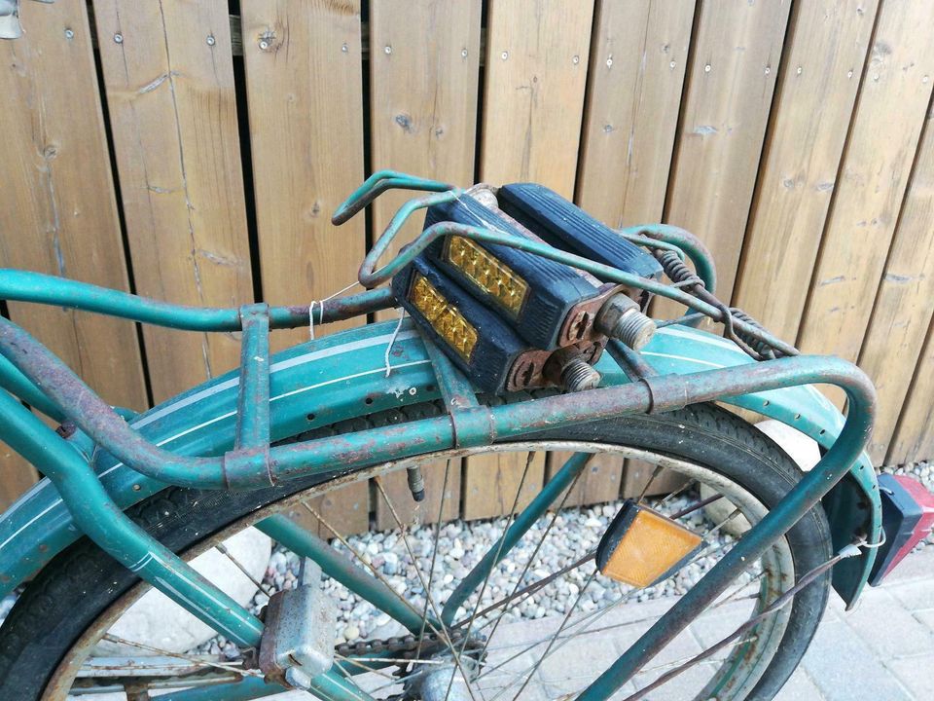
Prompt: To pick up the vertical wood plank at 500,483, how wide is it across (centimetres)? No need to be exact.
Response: 10 centimetres

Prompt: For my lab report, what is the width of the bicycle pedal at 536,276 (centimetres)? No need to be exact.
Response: 8 centimetres

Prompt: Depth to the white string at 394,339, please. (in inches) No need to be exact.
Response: 28 inches

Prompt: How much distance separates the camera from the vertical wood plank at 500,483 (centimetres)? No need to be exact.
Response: 128 centimetres

